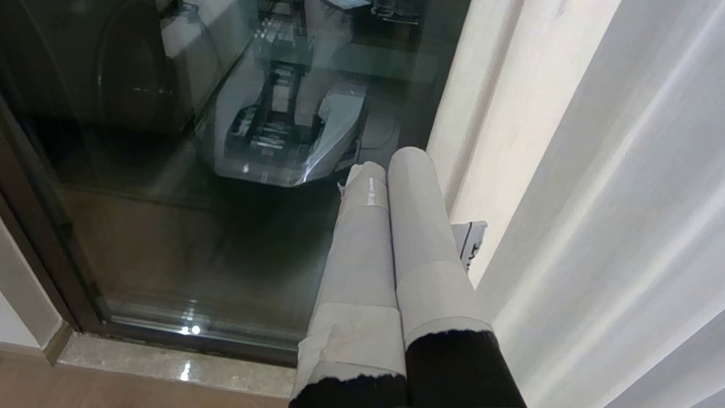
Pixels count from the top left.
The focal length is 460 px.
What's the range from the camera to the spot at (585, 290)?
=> around 766 millimeters
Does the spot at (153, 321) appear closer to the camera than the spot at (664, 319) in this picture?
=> no
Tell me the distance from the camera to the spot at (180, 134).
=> around 756 millimeters
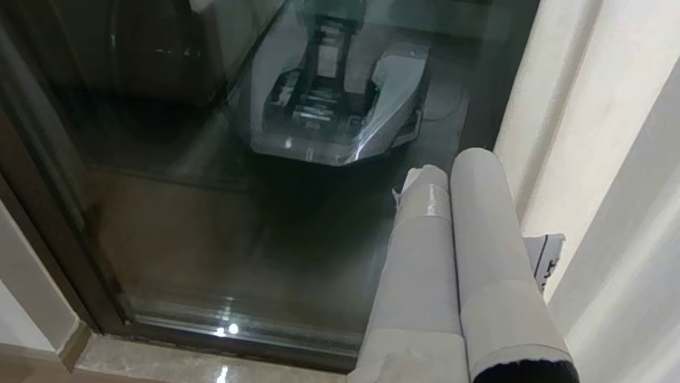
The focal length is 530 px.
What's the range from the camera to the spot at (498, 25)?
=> around 589 millimeters
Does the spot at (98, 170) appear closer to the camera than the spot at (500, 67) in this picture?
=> no
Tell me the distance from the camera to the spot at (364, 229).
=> around 909 millimeters
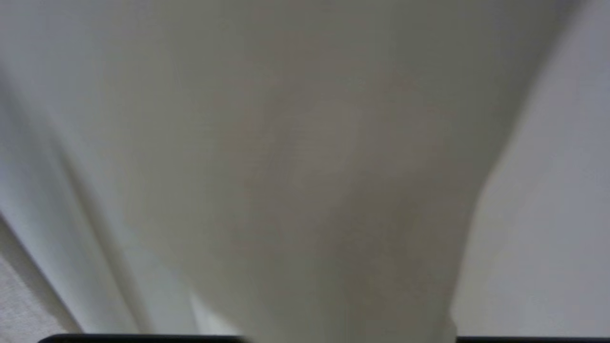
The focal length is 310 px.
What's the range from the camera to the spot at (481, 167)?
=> around 184 millimeters
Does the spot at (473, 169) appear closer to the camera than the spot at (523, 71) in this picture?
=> no
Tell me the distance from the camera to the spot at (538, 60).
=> around 150 millimeters
